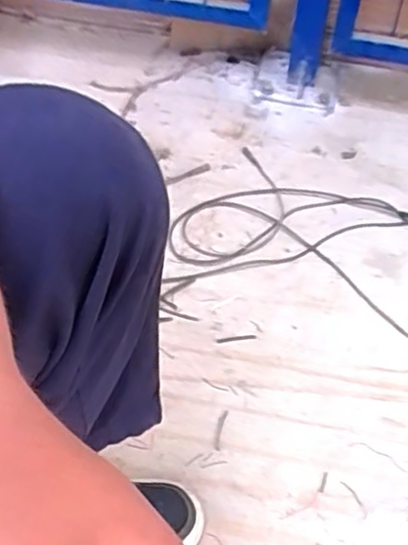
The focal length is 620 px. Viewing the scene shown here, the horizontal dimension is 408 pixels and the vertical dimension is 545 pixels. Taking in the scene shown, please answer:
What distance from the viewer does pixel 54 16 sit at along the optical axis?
1275mm

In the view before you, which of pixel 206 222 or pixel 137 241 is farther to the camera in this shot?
pixel 206 222

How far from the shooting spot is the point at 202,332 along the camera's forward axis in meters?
0.82

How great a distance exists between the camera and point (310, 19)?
3.688 feet

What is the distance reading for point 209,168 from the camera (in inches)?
40.16

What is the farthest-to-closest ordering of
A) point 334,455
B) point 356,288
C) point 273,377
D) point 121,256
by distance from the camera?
1. point 356,288
2. point 273,377
3. point 334,455
4. point 121,256

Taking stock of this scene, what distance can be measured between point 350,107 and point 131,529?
107.5 cm

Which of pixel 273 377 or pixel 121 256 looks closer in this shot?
pixel 121 256

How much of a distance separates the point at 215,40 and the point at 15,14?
40.4 centimetres

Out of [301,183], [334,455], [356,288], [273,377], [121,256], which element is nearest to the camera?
[121,256]

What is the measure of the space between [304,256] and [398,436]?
11.49 inches

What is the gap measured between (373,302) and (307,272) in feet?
0.33

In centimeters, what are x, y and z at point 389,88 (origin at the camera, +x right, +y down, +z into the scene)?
(32.4, -31.3, 113.9)

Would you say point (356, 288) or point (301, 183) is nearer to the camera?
point (356, 288)

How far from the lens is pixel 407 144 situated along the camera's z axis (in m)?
1.04

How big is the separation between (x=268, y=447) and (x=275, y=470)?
0.03 m

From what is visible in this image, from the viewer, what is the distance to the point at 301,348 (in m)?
0.80

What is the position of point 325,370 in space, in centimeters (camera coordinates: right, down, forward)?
(15.5, 12.7, 78.4)

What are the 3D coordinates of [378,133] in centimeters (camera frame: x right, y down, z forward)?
(29.0, -22.3, 107.1)

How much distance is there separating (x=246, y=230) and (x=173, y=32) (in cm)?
49.2

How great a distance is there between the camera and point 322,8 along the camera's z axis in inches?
42.97

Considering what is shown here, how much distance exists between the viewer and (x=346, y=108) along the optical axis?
1.11 metres

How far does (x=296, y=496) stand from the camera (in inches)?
26.69
